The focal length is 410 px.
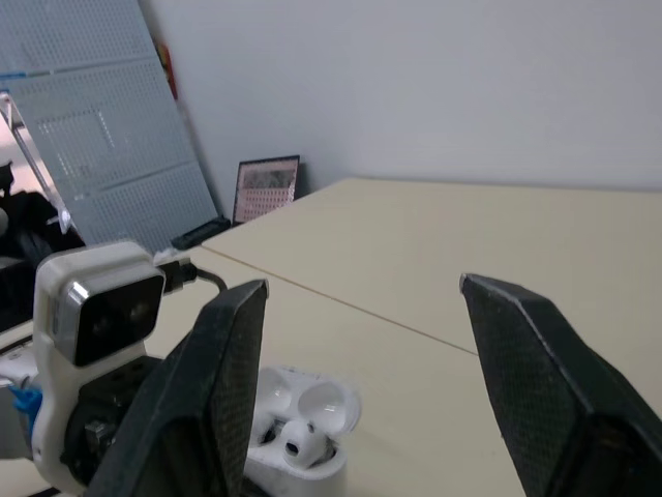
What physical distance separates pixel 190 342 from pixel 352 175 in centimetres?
85.6

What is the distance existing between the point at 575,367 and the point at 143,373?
18.3 cm

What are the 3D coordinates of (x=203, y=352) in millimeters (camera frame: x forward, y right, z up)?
(67, -21, -17)

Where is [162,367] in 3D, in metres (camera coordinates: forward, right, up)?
(0.065, -0.028, -0.019)

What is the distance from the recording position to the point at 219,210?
138.9cm

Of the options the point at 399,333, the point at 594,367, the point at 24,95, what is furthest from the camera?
the point at 24,95

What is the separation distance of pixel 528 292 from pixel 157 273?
15.8 cm

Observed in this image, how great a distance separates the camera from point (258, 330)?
9.2 cm

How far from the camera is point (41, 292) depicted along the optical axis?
16.4cm

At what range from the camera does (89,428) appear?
6.81 inches

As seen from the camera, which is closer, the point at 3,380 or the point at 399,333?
the point at 3,380

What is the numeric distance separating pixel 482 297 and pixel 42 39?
4.431 ft

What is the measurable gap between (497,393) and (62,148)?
1331 millimetres

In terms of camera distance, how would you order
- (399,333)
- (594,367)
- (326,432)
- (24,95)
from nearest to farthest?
(594,367)
(326,432)
(399,333)
(24,95)

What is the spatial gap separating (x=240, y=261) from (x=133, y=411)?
58.1cm

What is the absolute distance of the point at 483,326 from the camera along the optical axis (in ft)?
0.300

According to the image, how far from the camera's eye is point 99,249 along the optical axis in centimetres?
17.6

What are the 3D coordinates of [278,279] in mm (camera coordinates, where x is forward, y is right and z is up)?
(538, -72, -38)

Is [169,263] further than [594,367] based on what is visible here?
Yes

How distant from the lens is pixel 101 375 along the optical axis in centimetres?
18.6

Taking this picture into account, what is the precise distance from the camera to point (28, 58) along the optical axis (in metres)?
1.027

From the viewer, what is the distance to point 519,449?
2.93 inches

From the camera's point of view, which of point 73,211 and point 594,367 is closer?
point 594,367
